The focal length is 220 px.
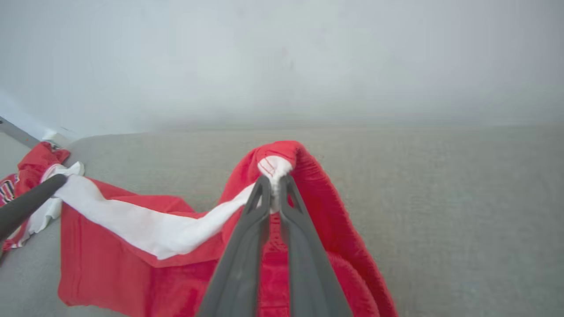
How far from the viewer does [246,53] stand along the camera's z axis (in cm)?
39.7

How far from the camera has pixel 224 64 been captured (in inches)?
16.58

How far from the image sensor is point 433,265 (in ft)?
0.607

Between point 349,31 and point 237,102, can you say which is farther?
point 237,102

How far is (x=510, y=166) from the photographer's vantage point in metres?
0.246

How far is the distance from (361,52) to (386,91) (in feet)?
0.323

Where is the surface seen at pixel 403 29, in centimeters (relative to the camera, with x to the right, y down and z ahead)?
(18.8, -19.6, 32.6)

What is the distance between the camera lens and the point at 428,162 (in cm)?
25.7

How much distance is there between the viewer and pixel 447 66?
1.176 feet

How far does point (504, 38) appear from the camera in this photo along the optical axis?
12.17 inches

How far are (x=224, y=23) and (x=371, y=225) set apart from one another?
37.4cm

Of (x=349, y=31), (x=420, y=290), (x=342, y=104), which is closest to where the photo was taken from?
(x=420, y=290)

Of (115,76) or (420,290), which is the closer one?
(420,290)

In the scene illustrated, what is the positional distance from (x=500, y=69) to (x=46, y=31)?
861 millimetres

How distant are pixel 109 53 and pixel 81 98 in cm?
22.6

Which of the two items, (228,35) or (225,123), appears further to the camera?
(225,123)

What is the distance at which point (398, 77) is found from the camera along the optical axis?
1.271 ft

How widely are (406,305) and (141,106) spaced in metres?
0.646

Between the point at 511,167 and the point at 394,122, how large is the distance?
239mm

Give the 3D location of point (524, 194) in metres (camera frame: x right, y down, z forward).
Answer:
(0.263, 0.040, 0.221)

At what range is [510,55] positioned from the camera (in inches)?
12.82

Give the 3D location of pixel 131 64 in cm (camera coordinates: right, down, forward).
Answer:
(-31.7, -19.6, 45.1)

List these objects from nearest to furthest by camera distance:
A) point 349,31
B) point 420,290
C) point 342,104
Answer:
point 420,290 → point 349,31 → point 342,104
